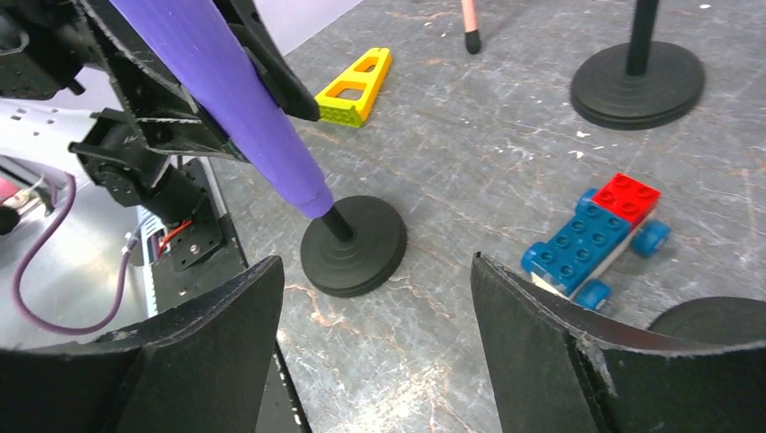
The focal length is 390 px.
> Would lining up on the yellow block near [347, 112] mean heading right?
No
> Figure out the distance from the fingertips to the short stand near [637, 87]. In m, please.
0.34 m
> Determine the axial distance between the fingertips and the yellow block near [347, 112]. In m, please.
0.33 m
